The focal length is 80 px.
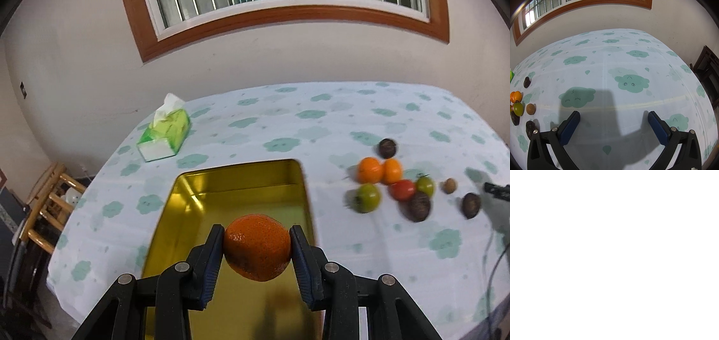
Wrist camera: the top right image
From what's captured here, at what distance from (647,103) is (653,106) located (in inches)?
0.44

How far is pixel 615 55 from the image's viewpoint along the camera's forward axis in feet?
0.674

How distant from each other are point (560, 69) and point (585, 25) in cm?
56.5

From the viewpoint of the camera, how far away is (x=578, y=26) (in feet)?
1.554

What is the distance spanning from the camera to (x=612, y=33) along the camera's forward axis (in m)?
0.345

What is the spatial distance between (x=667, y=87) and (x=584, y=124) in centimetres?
16.9

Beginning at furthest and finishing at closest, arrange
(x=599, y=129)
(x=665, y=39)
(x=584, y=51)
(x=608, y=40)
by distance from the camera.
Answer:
(x=665, y=39), (x=608, y=40), (x=584, y=51), (x=599, y=129)

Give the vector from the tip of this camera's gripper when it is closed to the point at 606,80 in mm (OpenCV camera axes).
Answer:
(-15, -52, 22)

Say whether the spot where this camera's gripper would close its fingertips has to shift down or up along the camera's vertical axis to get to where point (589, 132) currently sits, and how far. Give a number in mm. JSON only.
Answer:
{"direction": "down", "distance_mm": 24}

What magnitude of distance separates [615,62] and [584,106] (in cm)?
12.3

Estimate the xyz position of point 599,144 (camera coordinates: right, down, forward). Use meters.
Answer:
(-0.019, 0.074, 0.087)

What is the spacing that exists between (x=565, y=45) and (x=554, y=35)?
46.3 centimetres

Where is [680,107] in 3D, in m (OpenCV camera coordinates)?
(0.130, 0.036, 0.113)

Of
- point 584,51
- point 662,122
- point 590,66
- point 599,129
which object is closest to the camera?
point 662,122

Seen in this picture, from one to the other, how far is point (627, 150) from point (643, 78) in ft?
0.441

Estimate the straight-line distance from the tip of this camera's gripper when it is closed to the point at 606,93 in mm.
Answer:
32

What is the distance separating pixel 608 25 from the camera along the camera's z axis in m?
0.518

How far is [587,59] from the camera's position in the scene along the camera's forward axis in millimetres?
198

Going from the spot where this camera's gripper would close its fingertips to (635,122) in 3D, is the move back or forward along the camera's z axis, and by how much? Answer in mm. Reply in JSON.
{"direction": "back", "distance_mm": 24}

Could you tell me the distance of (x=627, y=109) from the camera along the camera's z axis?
0.388 ft

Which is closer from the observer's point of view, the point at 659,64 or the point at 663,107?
the point at 663,107

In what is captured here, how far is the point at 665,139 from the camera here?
2.11 inches

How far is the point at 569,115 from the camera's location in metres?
0.110

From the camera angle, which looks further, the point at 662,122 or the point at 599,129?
the point at 599,129

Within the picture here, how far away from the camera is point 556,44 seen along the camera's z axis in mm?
324

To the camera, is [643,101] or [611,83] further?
[611,83]

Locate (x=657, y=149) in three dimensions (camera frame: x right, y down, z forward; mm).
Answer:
(61, 86, 77)
